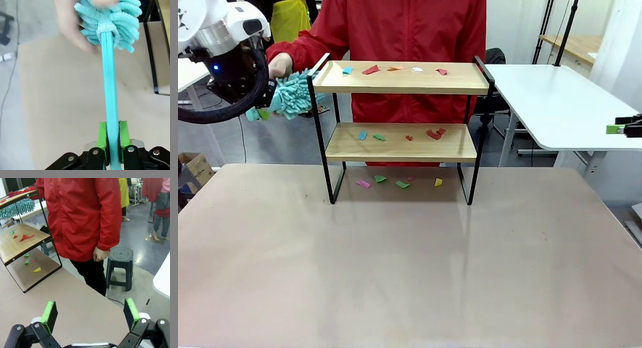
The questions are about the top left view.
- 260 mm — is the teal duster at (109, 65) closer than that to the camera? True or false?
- true
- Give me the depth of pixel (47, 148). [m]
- Roughly 0.458 m.
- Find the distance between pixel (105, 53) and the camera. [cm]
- I'd say 12.7 cm.
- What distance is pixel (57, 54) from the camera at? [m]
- Depth: 0.459 m.
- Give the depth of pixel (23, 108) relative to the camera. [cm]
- It's roughly 47.8 cm from the lens.
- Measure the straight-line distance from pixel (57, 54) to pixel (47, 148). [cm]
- Looks like 28.5 cm.
